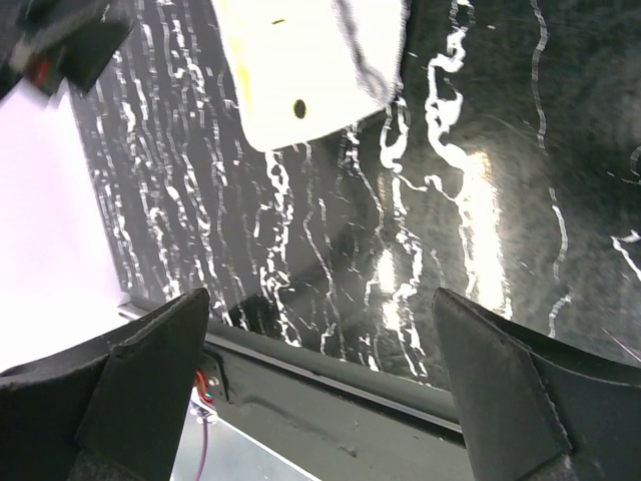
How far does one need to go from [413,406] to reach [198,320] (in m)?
0.251

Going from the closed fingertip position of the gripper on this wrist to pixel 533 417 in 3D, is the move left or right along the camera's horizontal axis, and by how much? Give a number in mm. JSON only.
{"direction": "right", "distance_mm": 44}

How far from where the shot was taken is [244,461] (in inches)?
22.35

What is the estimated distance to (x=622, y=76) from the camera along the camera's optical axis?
0.591 ft

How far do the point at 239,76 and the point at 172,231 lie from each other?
0.925 feet

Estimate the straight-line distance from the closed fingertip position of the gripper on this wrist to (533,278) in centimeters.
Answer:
14.9

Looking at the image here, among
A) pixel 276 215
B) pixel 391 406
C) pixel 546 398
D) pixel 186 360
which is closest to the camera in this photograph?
pixel 546 398

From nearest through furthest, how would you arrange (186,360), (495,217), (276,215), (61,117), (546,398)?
(546,398), (186,360), (495,217), (276,215), (61,117)

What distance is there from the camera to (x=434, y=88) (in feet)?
0.795

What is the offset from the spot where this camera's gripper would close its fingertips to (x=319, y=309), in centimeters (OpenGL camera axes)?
(-0.3, -4.1, -22.1)

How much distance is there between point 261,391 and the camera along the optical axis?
18.97 inches

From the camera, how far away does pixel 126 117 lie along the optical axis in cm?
55.7

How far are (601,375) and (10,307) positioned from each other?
2.863 feet

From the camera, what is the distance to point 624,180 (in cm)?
18.9

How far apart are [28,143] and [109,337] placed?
31.08 inches

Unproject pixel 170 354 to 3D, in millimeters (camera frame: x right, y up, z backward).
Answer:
(-44, -31, -111)

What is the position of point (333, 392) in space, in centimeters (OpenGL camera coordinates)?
(0.8, -14.7, -39.0)

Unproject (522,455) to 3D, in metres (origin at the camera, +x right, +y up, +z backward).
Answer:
(0.042, -0.045, -0.083)

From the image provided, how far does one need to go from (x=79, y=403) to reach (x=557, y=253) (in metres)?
0.230

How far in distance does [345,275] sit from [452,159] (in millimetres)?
136

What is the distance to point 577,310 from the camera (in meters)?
0.218

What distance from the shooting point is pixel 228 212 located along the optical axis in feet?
1.428

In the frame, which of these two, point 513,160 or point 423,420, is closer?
point 513,160

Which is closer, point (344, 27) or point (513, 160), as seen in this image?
point (513, 160)

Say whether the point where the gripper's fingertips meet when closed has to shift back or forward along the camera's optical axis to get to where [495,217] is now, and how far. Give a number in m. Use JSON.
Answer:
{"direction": "forward", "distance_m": 0.087}

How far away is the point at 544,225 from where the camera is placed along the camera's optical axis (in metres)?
0.219

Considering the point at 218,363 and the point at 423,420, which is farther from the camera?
the point at 218,363
